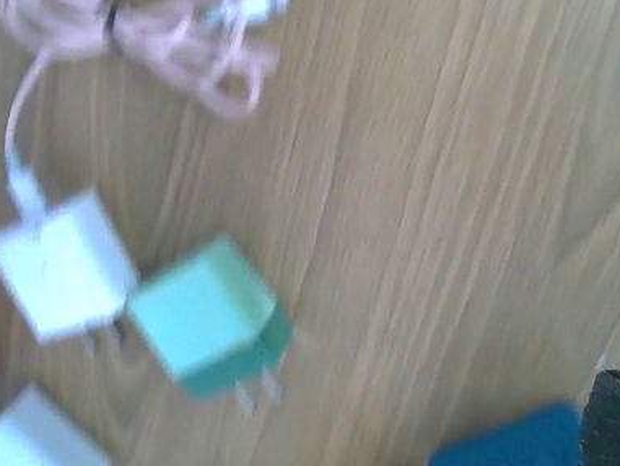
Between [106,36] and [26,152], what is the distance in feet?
0.219

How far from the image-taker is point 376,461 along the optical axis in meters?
0.260

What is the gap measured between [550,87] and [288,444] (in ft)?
0.557

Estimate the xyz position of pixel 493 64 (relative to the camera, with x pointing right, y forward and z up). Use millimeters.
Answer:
(54, 188, 50)

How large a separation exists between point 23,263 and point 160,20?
0.328ft

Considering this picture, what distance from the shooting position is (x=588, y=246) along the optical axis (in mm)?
206

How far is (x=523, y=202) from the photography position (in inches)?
8.03

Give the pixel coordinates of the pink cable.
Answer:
[148, 33]

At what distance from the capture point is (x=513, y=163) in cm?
20.0

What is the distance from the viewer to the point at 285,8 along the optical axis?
0.636 ft

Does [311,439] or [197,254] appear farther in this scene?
[311,439]

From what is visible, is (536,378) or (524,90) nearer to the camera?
(524,90)

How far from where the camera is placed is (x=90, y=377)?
27.5 cm

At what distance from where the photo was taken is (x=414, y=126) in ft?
0.660

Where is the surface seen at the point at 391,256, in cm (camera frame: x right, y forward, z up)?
(2.8, 22.1, -0.8)

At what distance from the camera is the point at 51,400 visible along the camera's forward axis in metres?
0.286

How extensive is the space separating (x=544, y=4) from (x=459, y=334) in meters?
0.112

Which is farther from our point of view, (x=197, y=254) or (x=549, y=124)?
(x=197, y=254)
